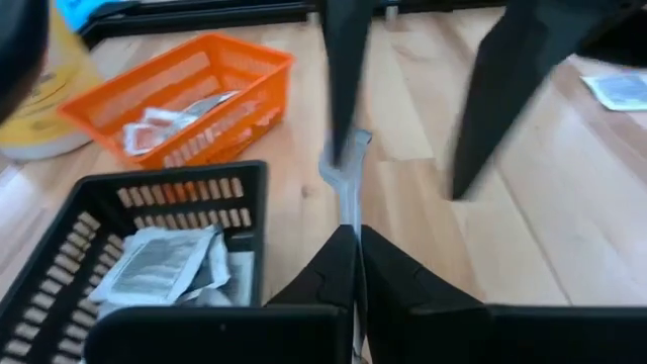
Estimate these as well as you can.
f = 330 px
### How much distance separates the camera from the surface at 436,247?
21.0 cm

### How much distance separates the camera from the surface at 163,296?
17.6 cm

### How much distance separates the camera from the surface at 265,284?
20.1 cm

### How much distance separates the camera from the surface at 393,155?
27.1 cm

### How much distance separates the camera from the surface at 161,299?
17.4 cm

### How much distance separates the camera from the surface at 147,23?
47.4 cm

